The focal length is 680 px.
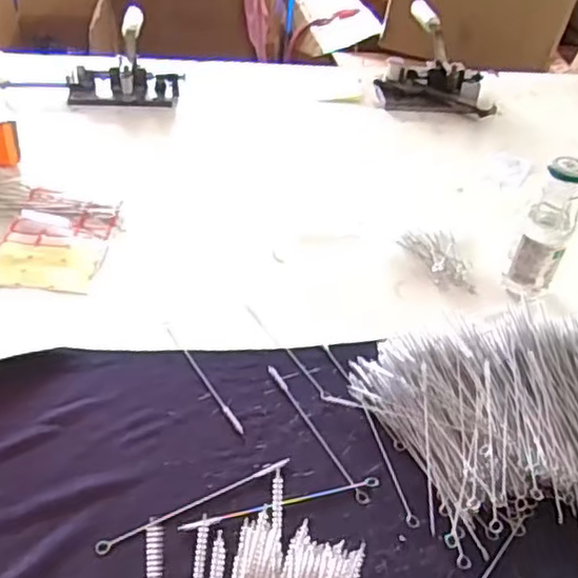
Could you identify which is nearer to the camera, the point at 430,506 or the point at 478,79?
the point at 430,506

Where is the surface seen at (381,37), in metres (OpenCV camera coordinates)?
(0.262, -0.708, 1.960)

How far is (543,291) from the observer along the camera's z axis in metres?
0.77

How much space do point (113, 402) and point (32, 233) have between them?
278mm

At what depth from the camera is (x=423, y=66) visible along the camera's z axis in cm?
113.9

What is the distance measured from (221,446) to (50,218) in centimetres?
37.6

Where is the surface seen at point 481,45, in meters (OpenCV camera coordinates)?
(0.548, -0.689, 1.967)

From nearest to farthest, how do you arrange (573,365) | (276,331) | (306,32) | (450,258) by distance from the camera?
(573,365) → (276,331) → (450,258) → (306,32)

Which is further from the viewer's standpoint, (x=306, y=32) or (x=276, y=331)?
(x=306, y=32)

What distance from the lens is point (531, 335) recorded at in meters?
0.63

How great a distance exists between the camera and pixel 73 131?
1.03 meters

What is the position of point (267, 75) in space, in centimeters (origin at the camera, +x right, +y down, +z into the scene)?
(-3.4, -35.3, 114.9)

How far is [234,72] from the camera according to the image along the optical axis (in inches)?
44.72

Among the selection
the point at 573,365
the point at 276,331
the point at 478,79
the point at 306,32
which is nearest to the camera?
the point at 573,365

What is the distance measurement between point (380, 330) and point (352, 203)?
0.26 metres

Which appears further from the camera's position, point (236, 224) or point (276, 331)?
point (236, 224)

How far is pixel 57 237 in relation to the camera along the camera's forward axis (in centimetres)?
78.5

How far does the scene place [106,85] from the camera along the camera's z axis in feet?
3.44

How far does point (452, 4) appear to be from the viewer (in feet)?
6.40

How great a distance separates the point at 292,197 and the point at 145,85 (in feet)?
1.09

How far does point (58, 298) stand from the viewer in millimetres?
709

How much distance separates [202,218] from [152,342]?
21.6 cm

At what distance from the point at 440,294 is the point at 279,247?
196 millimetres
